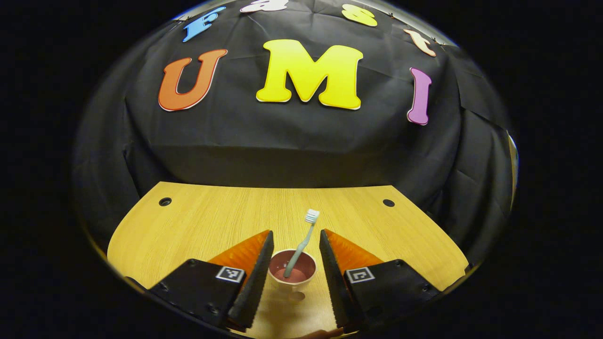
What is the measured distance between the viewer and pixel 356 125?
45.8 cm

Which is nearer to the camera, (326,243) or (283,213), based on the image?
(326,243)

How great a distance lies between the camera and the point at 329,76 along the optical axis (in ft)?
1.25

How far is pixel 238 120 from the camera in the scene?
0.41 meters

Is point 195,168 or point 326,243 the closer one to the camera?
point 326,243

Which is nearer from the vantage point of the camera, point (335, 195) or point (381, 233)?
point (381, 233)

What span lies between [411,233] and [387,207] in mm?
159

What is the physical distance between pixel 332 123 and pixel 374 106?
17.7 centimetres

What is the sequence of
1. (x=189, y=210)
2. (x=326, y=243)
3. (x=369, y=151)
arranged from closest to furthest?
(x=326, y=243), (x=189, y=210), (x=369, y=151)

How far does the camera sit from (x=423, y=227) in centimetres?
37.4

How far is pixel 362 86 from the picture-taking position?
0.41 meters

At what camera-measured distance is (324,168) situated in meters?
0.52

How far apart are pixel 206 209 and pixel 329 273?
42.1cm

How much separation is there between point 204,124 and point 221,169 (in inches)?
7.32

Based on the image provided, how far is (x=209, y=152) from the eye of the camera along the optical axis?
1.421 ft

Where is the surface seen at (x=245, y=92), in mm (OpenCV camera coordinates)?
(-170, -283, 378)

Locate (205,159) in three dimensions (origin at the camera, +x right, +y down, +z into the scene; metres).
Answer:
(-0.326, -0.052, 0.443)

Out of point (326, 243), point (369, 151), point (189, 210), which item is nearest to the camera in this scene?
point (326, 243)

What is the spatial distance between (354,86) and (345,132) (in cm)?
19.0

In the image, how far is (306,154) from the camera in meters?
0.49

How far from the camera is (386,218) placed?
1.421ft

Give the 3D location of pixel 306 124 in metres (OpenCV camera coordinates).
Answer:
(0.020, -0.172, 0.442)

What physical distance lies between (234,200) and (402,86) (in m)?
0.77
